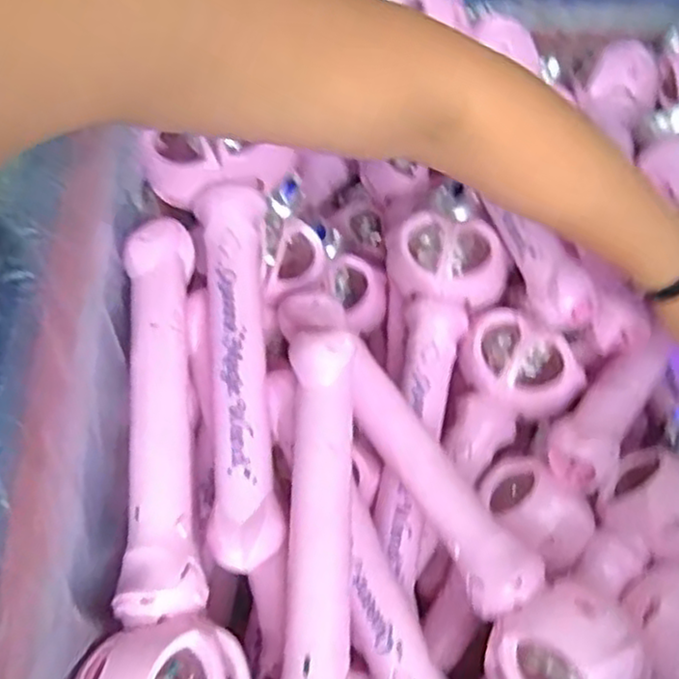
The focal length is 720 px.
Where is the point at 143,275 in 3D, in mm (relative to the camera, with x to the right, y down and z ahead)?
(-134, -44, 500)

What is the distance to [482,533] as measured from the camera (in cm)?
46.4

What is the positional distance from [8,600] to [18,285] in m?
0.14

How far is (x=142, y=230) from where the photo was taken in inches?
19.89

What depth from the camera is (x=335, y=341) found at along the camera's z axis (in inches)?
18.64

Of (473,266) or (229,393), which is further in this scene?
(473,266)

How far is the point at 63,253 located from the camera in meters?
0.38

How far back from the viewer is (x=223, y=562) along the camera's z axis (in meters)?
0.44

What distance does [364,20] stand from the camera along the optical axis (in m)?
0.30

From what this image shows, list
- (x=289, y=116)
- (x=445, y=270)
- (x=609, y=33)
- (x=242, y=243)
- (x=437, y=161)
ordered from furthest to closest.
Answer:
(x=609, y=33) → (x=445, y=270) → (x=242, y=243) → (x=437, y=161) → (x=289, y=116)

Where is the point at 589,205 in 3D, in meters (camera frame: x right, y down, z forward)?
(0.140, -0.075, 0.396)

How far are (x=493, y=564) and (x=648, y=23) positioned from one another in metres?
0.58

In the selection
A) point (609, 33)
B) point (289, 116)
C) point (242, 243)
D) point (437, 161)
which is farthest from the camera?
point (609, 33)

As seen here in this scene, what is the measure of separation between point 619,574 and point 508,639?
0.13m

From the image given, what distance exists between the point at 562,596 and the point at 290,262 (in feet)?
1.02

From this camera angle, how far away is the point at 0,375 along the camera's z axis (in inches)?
13.24

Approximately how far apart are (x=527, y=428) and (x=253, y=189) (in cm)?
28.0

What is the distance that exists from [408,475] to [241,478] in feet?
0.38

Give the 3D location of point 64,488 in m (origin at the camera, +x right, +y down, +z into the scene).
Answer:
(-0.138, 0.075, 0.370)

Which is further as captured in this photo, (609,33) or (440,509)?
(609,33)

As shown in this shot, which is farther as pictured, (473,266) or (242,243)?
(473,266)

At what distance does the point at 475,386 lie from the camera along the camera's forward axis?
0.57 metres

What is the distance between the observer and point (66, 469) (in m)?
0.38
